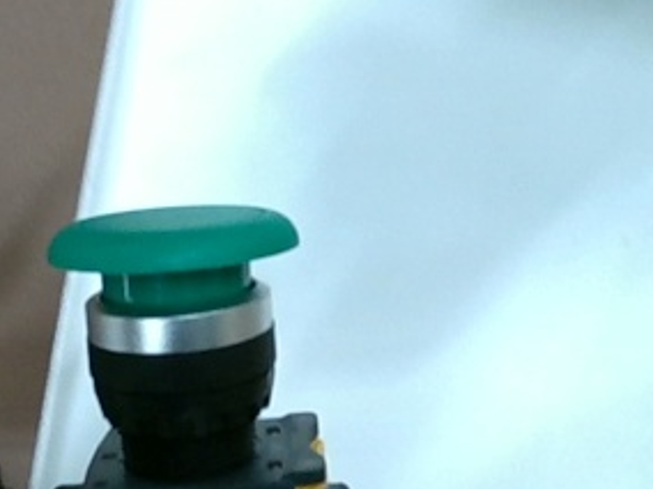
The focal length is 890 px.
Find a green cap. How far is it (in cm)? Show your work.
Location: (173, 260)
Edges: (51, 261), (249, 261)
Apparent size = 249 - 51 = 198 px
Real size ~ 3.1 cm
Distance from the camera = focal length * real size / apparent size = 890 * 3.1 / 198 = 13.9 cm
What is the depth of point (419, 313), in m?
0.252
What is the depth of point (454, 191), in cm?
24.5
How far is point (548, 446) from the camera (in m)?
0.258
